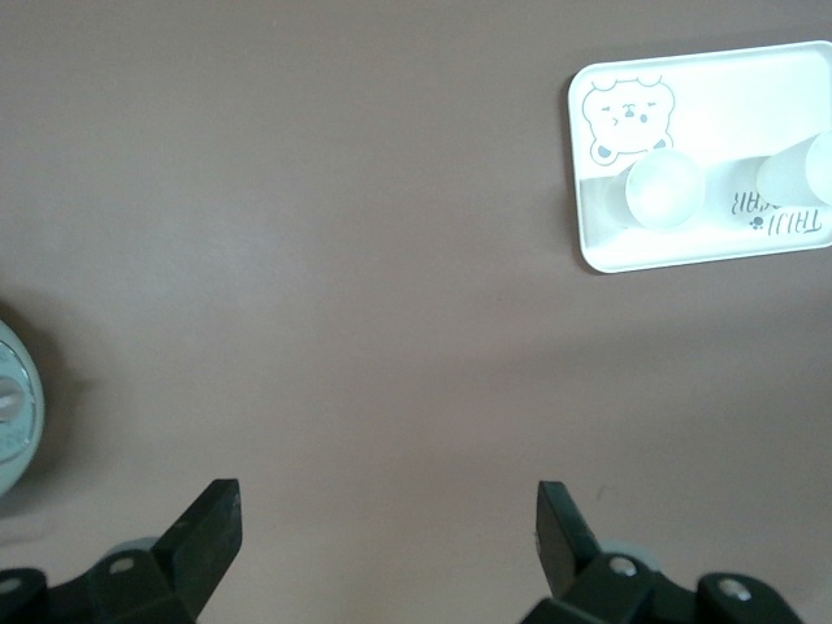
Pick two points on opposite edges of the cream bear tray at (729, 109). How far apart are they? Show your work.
Real span ≈ 22.1 cm
Edges: (696, 55), (717, 259)
Apparent span = √((717 - 696)² + (259 - 55)²) = 205 px
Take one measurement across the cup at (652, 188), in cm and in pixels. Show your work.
Real span ≈ 7.3 cm
Edges: (634, 163), (679, 225)
Apparent span = √((679 - 634)² + (225 - 163)²) = 77 px
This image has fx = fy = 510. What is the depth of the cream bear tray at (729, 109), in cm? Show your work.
Distance from the camera = focal length × real span / apparent span = 510 × 22.1 / 205 = 55.0 cm
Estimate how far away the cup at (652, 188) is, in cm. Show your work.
Distance from the camera = focal length × real span / apparent span = 510 × 7.3 / 77 = 48.4 cm
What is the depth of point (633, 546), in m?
0.594
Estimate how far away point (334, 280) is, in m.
0.546
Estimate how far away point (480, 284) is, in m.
0.554
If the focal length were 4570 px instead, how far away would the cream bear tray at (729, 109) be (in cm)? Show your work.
Distance from the camera = focal length × real span / apparent span = 4570 × 22.1 / 205 = 492.7 cm
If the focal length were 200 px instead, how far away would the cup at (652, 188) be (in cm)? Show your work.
Distance from the camera = focal length × real span / apparent span = 200 × 7.3 / 77 = 19.0 cm
